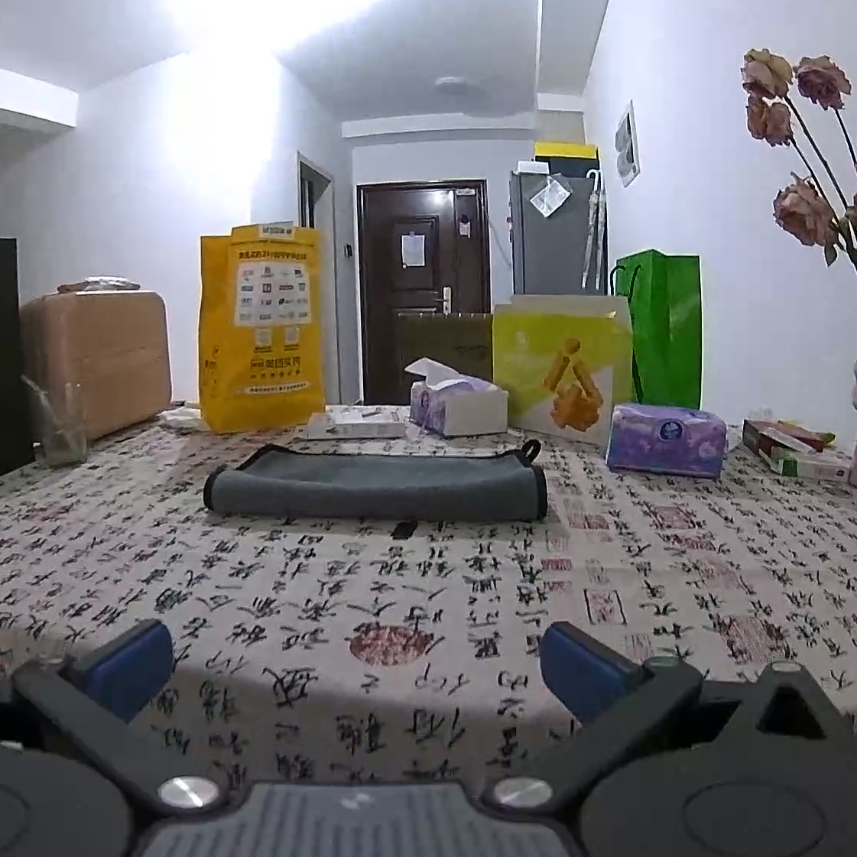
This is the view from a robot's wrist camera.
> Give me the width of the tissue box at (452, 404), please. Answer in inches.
About 3.4 inches, judging by the image.
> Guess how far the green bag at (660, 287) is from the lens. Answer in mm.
The green bag at (660, 287) sits about 653 millimeters away.
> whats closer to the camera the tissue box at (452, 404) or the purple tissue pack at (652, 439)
The purple tissue pack is closest.
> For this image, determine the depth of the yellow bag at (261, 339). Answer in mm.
Its depth is about 779 millimeters.
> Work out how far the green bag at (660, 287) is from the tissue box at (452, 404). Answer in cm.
~33.6 centimeters
